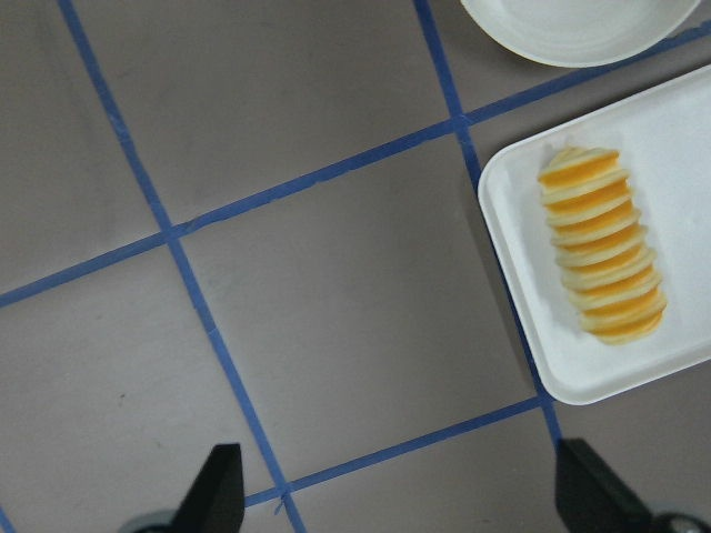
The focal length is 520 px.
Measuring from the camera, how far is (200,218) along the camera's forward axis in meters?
0.403

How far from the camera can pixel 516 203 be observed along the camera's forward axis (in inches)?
15.77

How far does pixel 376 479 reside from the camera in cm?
45.4

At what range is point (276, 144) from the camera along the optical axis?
1.283 ft

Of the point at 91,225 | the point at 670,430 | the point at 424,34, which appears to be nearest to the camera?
the point at 424,34

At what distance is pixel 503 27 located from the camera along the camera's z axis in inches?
14.36

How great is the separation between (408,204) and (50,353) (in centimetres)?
31.8

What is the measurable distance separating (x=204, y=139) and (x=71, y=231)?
129 millimetres

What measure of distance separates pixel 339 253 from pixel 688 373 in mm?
313

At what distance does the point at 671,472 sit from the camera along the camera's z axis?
1.498ft

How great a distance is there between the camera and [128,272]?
0.411 meters

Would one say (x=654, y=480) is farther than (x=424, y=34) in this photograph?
Yes

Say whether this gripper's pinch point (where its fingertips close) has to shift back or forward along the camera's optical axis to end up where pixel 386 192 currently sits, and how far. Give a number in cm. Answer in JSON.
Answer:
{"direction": "forward", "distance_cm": 24.0}

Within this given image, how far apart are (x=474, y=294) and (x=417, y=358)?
0.071 metres

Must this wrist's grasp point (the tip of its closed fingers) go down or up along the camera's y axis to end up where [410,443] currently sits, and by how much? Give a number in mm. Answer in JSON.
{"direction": "down", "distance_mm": 96}

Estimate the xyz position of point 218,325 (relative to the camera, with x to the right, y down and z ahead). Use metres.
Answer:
(-0.114, 0.049, 0.422)

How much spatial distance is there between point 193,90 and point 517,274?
0.285 m

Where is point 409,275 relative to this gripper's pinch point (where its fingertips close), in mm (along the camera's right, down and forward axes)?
(30, -50, 254)

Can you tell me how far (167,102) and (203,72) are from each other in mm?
36

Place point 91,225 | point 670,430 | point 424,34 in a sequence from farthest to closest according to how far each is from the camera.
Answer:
point 670,430, point 91,225, point 424,34

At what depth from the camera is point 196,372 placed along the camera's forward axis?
1.413ft

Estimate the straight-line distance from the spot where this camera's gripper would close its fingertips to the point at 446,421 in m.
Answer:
0.299

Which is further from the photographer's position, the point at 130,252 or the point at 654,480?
the point at 654,480

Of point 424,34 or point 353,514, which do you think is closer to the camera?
point 424,34

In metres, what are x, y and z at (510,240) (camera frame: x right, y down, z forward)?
(0.120, -0.021, 0.407)

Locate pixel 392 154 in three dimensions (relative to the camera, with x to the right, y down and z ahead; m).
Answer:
(0.027, -0.085, 0.394)

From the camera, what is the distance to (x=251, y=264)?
41.1 centimetres
